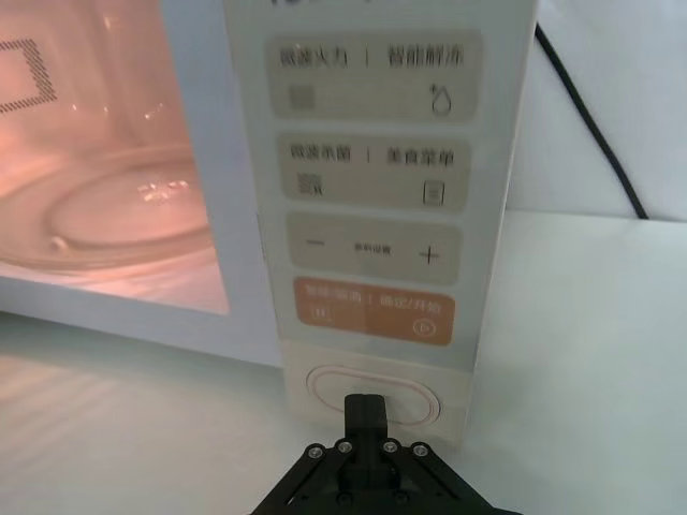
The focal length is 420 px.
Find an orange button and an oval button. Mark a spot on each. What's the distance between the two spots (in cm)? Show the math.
Orange button: at (409, 315), depth ≈ 15.1 cm
Oval button: at (411, 401), depth ≈ 17.4 cm
Gap in the image plane ≈ 3.8 cm
Depth gap = 17.4 − 15.1 = 2.3 cm
Straight-line distance = √(gap in the image plane² + depth gap²) = √(3.8² + 2.3²) = 4.4 cm
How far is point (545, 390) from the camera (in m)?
0.232
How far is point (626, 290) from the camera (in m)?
0.306
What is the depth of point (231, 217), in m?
0.154
